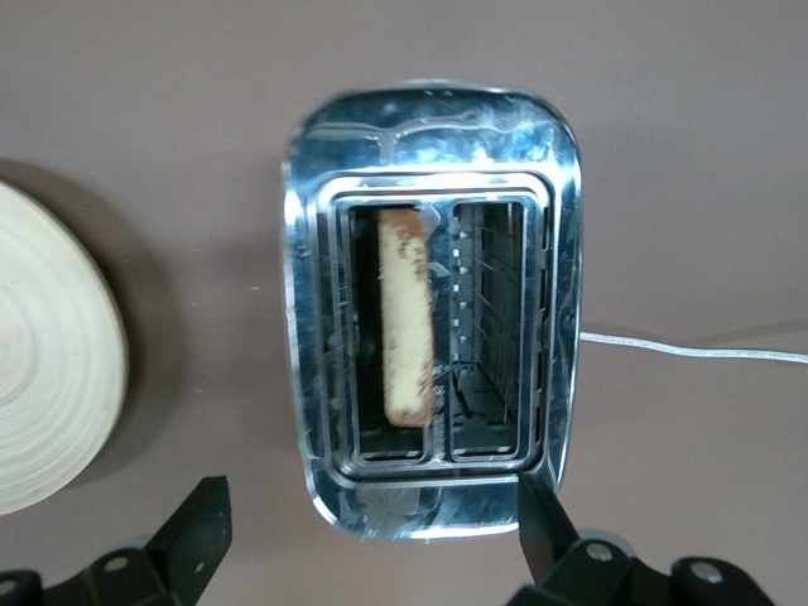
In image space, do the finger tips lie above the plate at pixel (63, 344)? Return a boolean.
False

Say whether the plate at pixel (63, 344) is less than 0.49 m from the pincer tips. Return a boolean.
True

